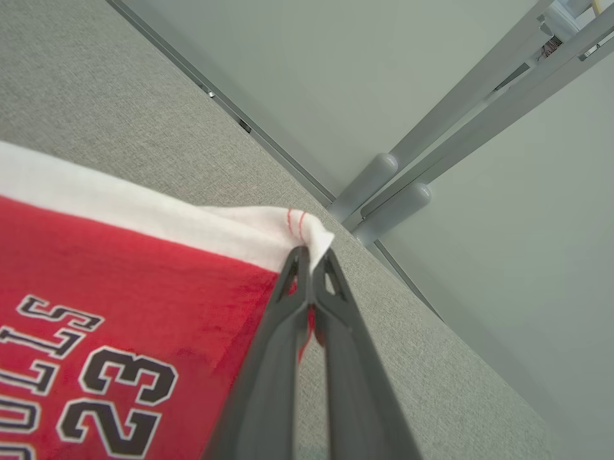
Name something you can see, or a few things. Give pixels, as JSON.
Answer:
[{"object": "garment", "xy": [50, 269]}]

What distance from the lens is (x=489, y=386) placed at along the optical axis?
0.807 feet

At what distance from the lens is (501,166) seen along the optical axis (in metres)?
0.41

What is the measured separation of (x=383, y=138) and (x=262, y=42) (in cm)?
23.7

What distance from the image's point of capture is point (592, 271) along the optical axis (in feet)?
1.39

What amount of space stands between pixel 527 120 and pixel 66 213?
1.456ft

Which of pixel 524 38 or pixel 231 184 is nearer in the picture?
pixel 231 184

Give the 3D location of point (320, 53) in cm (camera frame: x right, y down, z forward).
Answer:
(1.9, -24.8, 44.0)

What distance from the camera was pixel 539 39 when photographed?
12.17 inches

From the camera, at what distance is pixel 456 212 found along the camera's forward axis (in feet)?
1.60

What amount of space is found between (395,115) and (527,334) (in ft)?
1.47

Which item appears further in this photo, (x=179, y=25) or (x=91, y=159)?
(x=179, y=25)

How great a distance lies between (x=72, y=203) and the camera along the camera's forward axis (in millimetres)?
156

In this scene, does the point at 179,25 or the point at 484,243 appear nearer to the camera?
the point at 484,243

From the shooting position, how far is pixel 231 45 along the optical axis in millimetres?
510

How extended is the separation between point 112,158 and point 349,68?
35.5cm

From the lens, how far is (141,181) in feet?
0.60

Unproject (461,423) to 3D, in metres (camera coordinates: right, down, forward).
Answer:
(0.105, 0.132, 0.213)
